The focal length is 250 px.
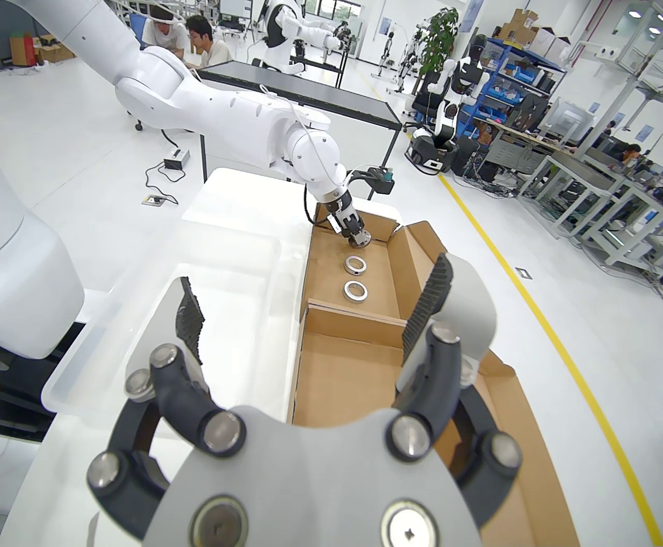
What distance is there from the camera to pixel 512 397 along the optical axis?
0.455 metres

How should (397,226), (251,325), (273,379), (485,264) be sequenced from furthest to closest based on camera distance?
(485,264), (397,226), (251,325), (273,379)

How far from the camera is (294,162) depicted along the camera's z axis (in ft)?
1.277

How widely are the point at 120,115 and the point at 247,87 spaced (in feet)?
9.320

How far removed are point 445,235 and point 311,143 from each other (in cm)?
228.5

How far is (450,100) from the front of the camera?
3.264m

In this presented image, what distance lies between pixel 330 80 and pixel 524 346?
359.8cm

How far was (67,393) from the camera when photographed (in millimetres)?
288

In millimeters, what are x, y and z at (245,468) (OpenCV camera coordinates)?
(-16, 44, 53)

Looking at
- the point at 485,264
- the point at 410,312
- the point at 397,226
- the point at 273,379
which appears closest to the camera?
the point at 273,379

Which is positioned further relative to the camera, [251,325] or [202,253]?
[202,253]

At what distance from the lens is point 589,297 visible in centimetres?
212.4

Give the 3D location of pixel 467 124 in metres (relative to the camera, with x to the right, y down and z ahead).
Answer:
(2.346, -2.223, 3.816)

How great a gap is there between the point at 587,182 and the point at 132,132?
5.053m

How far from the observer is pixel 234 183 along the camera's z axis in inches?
27.85

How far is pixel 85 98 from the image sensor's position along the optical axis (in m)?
2.814

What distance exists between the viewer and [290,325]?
436 millimetres

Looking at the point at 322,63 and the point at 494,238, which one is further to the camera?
the point at 322,63

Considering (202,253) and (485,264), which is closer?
(202,253)

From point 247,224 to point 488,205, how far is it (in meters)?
3.439

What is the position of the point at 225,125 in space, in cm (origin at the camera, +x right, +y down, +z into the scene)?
(-14.4, -20.9, 37.4)

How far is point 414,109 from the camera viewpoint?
13.418 ft

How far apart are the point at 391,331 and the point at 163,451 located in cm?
34.8
